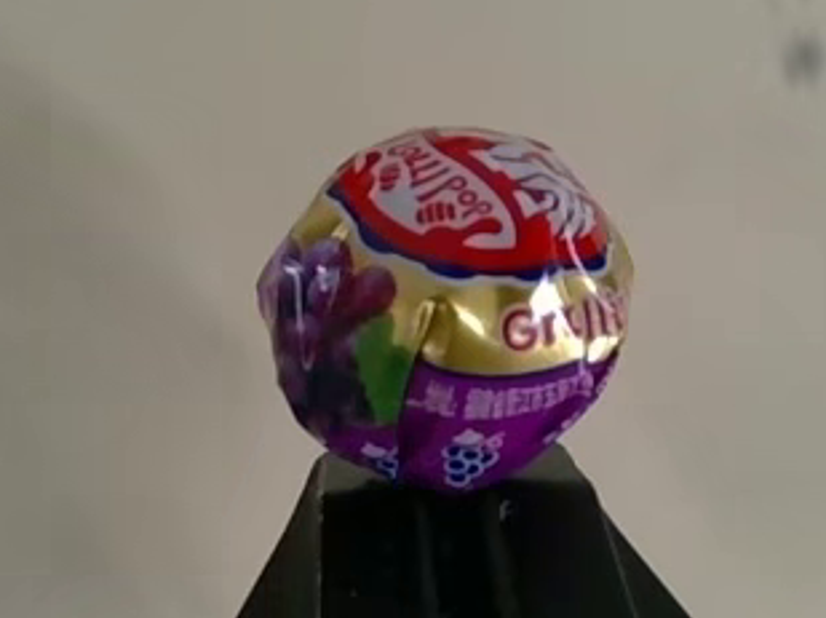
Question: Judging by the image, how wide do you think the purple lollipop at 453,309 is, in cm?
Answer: 2.8

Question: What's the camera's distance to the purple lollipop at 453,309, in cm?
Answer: 7.2

